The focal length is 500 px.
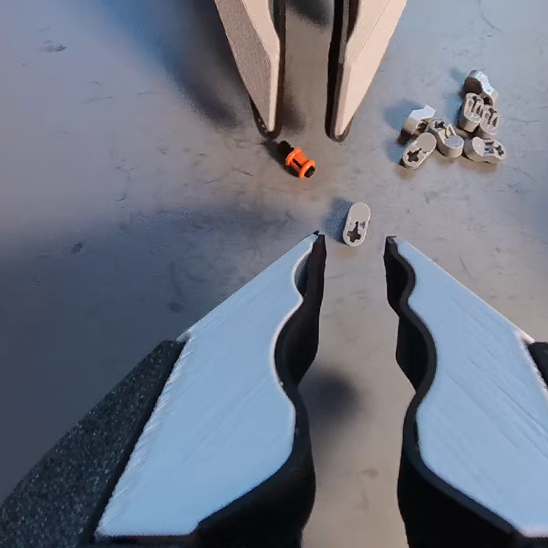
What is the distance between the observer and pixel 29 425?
14.9cm

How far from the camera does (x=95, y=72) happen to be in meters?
0.186

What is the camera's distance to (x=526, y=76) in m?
0.200

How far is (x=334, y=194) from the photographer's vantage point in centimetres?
17.7

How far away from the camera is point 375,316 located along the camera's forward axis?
164 mm

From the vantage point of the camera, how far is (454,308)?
0.328ft

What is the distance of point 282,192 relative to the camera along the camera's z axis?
6.94 inches

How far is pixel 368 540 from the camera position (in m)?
0.142

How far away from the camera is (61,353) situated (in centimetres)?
15.6
